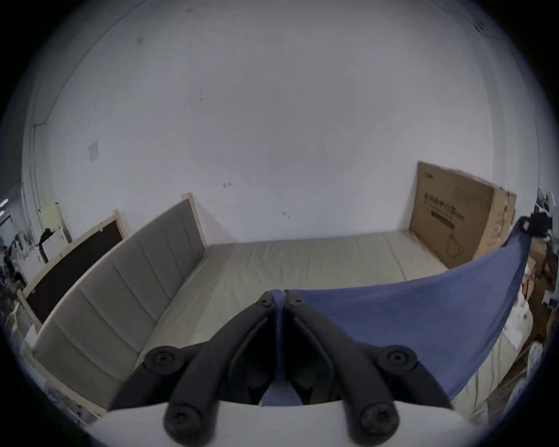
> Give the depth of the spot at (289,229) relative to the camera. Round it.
The spot at (289,229) sits about 105 centimeters away.
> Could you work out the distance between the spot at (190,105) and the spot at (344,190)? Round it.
I get 106 centimeters.
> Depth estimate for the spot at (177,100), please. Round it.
The camera is 69 centimeters from the spot at (177,100).
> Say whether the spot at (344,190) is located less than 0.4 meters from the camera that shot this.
no
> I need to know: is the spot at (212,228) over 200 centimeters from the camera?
no
